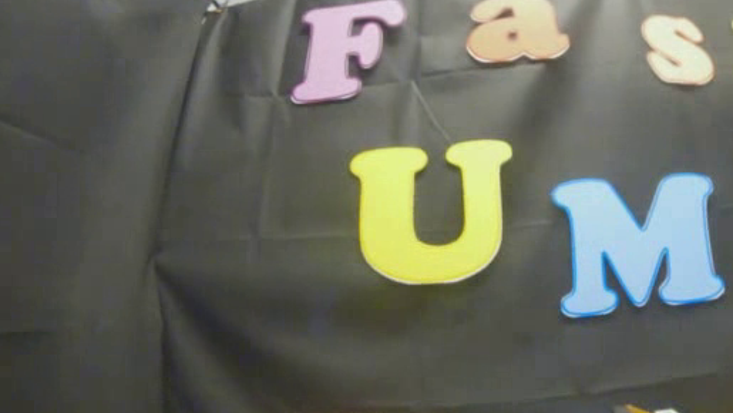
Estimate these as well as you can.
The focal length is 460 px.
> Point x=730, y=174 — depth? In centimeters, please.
That's 81.1 centimeters.
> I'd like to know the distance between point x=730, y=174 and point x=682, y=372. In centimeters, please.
roughly 54.4 centimeters
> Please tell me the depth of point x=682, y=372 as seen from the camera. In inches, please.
29.0 inches or so.
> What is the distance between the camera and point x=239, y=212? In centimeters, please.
Its depth is about 115.1 centimeters.
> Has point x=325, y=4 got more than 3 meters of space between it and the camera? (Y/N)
N
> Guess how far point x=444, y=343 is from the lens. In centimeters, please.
I'd estimate 92.5 centimeters.
